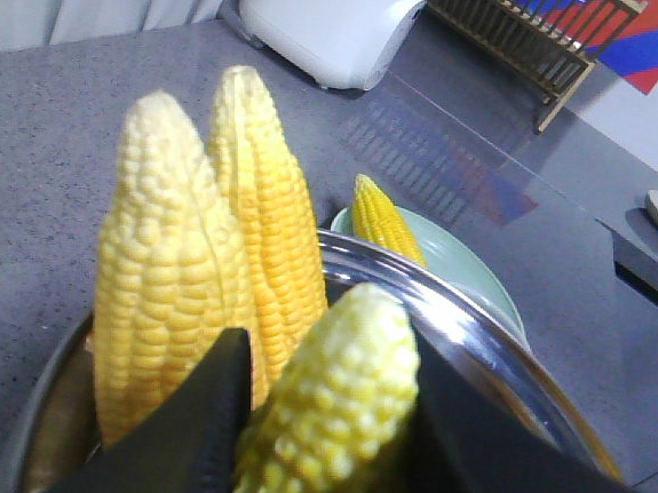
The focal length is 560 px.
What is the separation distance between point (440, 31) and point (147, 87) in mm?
962

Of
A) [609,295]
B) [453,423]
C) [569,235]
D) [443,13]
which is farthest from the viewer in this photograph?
[443,13]

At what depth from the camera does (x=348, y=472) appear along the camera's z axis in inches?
3.35

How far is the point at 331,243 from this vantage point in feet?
0.903

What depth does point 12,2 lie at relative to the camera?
45.8cm

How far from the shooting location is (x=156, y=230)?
0.452ft

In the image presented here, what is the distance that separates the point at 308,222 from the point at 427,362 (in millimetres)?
113

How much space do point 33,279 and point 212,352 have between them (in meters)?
0.281

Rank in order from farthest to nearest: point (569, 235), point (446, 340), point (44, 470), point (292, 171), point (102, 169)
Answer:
1. point (569, 235)
2. point (102, 169)
3. point (446, 340)
4. point (292, 171)
5. point (44, 470)

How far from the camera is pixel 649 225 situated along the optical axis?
3.368 ft

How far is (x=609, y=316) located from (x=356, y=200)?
37.8 cm

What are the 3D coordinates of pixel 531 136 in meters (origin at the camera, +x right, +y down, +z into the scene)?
(0.381, -0.208, 1.075)

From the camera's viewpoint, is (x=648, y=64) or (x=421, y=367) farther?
(x=648, y=64)

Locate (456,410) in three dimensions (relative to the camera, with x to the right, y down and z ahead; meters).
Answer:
(0.018, 0.023, 0.083)

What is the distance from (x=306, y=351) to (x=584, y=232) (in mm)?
839

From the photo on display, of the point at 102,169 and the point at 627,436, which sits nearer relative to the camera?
the point at 102,169

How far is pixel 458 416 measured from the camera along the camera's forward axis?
0.081m

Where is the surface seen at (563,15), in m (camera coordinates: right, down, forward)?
(0.446, -0.441, 1.079)

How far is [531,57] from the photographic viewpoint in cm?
123.1

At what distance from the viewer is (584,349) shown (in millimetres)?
603

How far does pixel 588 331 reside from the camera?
0.636 m

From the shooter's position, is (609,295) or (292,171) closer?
(292,171)

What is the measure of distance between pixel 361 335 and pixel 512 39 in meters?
1.280
